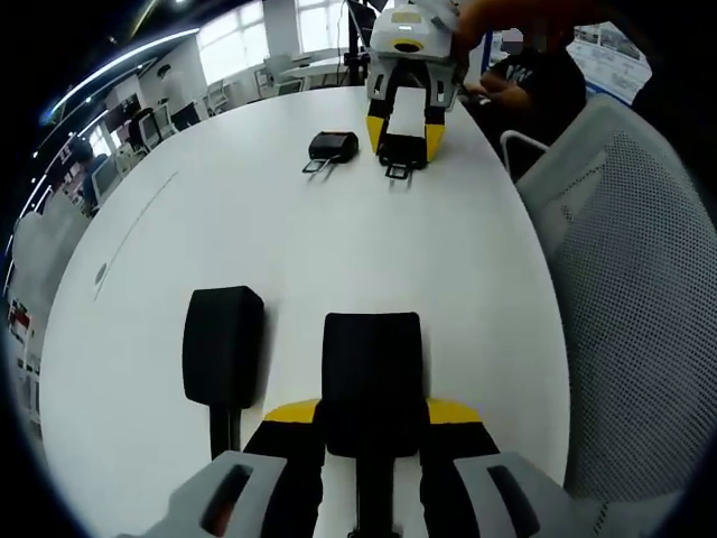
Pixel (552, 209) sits 18.7 centimetres from the camera.
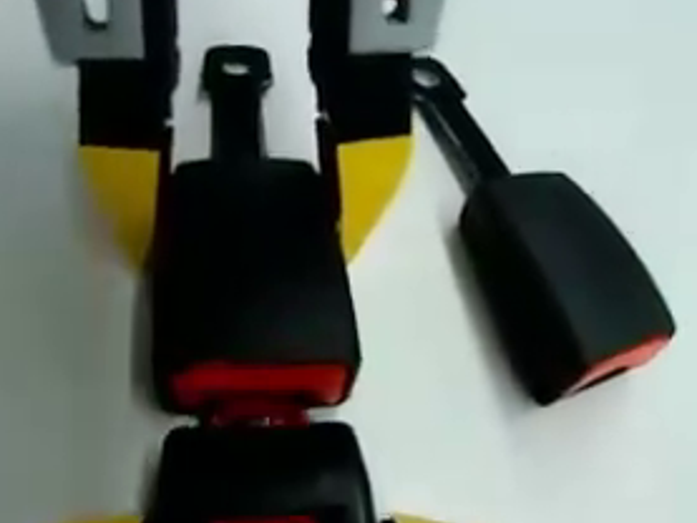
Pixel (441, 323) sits 16.6 centimetres from the camera.
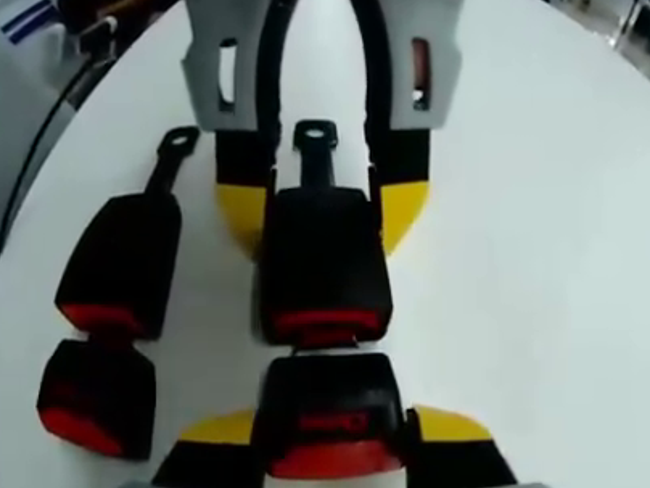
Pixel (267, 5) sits 8.7 centimetres from the camera.
